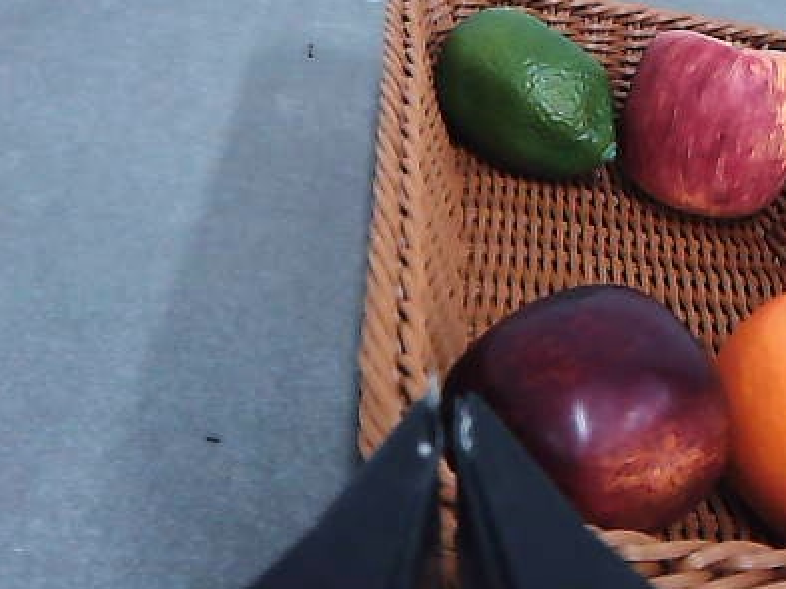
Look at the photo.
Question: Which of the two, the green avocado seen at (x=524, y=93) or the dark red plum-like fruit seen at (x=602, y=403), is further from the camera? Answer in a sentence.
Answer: The farther one is the green avocado.

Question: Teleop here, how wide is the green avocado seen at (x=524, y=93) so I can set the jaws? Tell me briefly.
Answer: Approximately 5.8 centimeters.

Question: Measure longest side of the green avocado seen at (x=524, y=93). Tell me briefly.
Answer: About 8.1 centimeters.

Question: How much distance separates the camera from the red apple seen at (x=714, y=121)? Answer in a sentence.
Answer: The camera is 33.4 centimeters from the red apple seen at (x=714, y=121).

